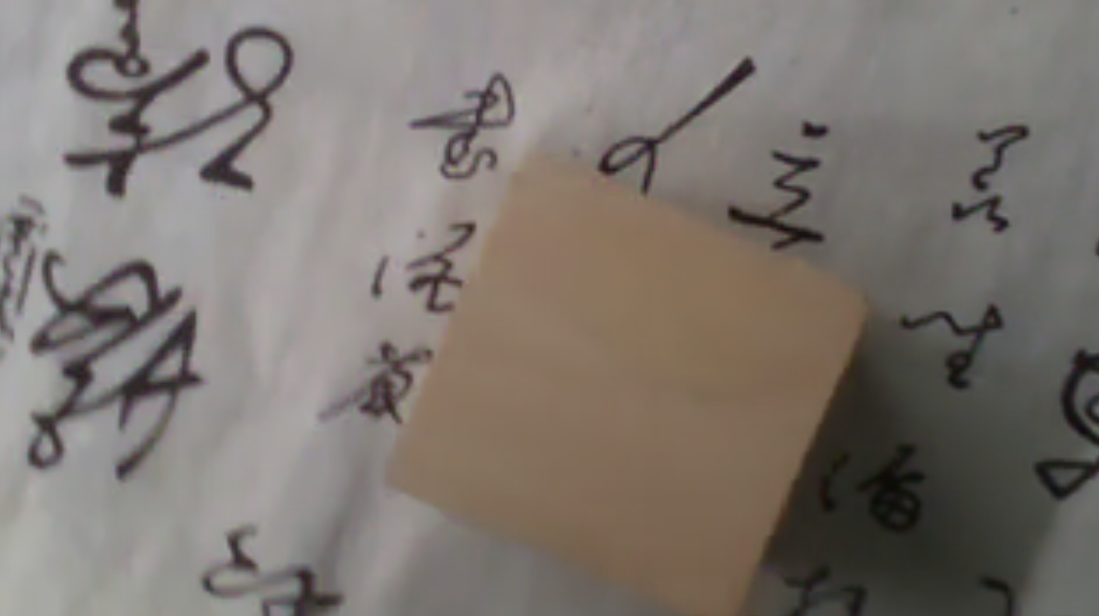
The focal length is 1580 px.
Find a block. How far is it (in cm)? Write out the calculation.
Pixel: (635, 397)
Endpoints: (452, 313), (803, 462)
Size in pixels = √((803 − 452)² + (462 − 313)²) = 381 px
Physical size ≈ 6.1 cm
Depth = focal length × physical size / size in pixels = 1580 × 6.1 / 381 = 25.3 cm
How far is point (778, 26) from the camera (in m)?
0.307
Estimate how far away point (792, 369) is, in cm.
25.1
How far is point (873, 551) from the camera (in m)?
0.313
